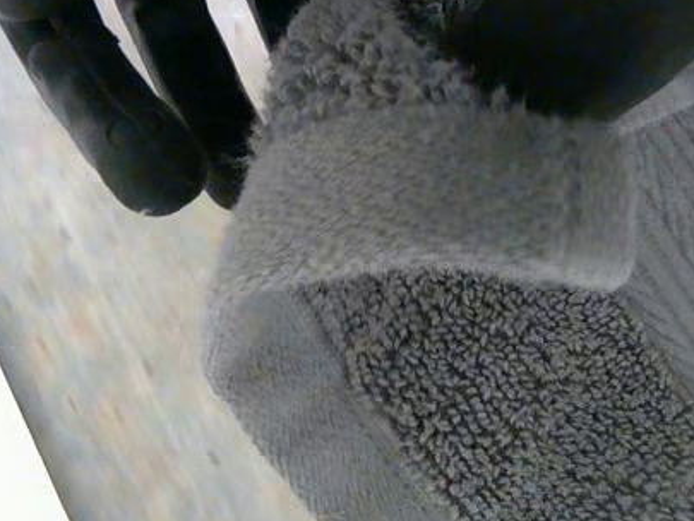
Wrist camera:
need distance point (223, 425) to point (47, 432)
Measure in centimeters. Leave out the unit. 16.4
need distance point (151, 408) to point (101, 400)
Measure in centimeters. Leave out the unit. 4.8
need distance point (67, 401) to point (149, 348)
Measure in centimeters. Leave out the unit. 8.6
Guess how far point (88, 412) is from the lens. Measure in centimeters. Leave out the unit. 57.9
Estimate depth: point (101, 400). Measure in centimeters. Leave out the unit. 57.9
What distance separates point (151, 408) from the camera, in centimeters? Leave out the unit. 56.6
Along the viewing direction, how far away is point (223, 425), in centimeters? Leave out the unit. 54.8
